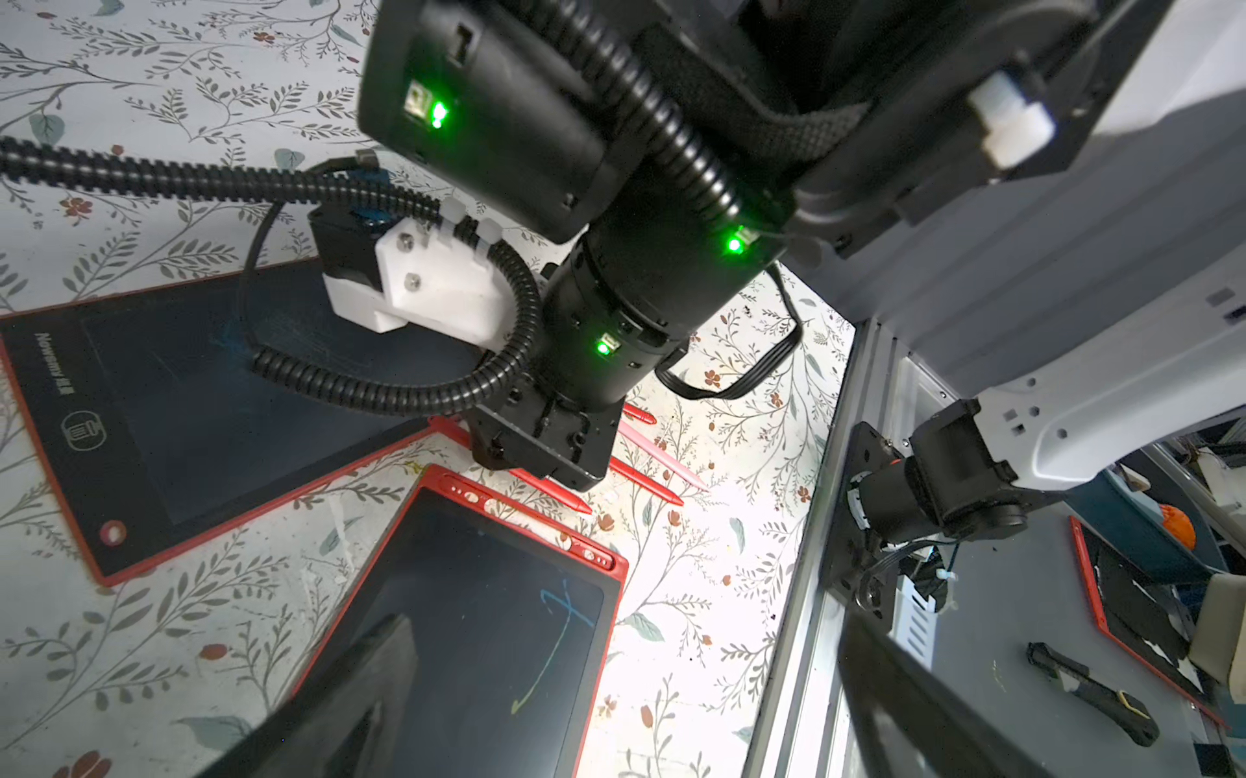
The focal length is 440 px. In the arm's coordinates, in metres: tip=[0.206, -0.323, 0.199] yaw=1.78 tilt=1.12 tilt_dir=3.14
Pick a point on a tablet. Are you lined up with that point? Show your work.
Tablet: pixel (485, 640)
Where the gripper would land if lowered vertically: (485, 680)
Gap right in the image ~ -0.003 m
Gap up in the image ~ 0.017 m
Image right, in the arm's axes = (cos(yaw), sin(yaw)) = (cos(1.78), sin(1.78)) = (-0.208, 0.978)
Image up, in the arm's axes = (-sin(yaw), cos(yaw)) = (-0.978, -0.208)
Move = gap right * image right + gap up * image up = -0.003 * (-0.208, 0.978) + 0.017 * (-0.978, -0.208) = (-0.016, -0.006) m
Target = tip + move = (0.206, -0.323) + (-0.016, -0.006) = (0.190, -0.329) m
Length of the move = sqrt((-0.016)**2 + (-0.006)**2) = 0.017 m
Lined up (within 0.02 m)? 0.017 < 0.02, so yes
